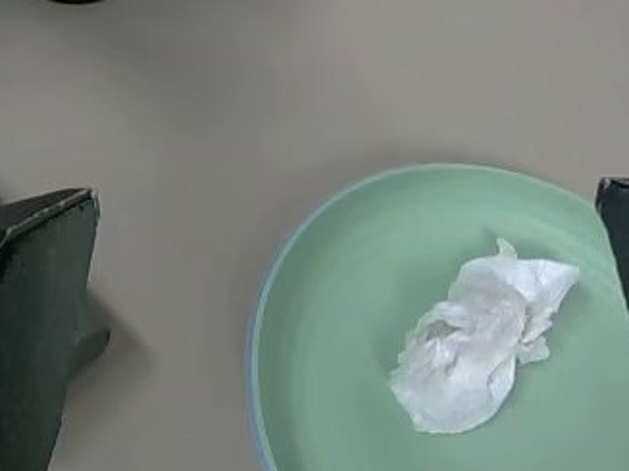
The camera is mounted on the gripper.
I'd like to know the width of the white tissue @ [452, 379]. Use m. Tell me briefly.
0.034 meters or so.

